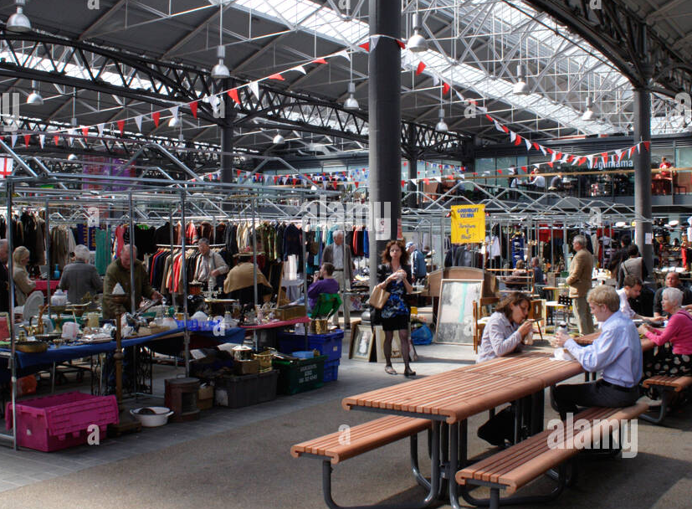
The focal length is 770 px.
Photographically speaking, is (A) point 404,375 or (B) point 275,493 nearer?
(B) point 275,493

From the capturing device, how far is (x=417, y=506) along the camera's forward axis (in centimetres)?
480

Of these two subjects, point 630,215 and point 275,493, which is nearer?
point 275,493

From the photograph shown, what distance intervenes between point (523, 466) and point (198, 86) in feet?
68.8

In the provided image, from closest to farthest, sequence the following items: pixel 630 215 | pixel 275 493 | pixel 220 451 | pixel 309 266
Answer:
pixel 275 493
pixel 220 451
pixel 309 266
pixel 630 215

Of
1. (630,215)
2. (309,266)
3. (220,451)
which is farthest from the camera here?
(630,215)

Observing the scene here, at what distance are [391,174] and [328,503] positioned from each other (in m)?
6.28

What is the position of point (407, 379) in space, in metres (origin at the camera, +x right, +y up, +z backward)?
(0.75, -1.54, -9.44)

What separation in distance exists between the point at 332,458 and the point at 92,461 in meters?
2.63

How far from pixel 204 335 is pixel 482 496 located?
4384 mm

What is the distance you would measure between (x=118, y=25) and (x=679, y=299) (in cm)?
1548

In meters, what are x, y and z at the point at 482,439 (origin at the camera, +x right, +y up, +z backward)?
(1.16, -1.58, -6.54)

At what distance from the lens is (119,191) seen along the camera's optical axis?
9563 mm

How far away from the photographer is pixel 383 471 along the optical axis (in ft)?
18.6

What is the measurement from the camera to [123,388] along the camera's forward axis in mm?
8853

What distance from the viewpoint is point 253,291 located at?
9943 mm

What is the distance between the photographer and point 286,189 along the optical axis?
906cm

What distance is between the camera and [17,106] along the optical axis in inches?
1026

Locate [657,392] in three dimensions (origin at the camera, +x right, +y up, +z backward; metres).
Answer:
(3.09, -1.37, -7.61)

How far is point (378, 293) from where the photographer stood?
938 cm

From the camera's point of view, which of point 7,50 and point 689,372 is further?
point 7,50

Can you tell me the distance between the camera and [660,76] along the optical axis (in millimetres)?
21085

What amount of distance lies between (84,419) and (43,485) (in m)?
1.15
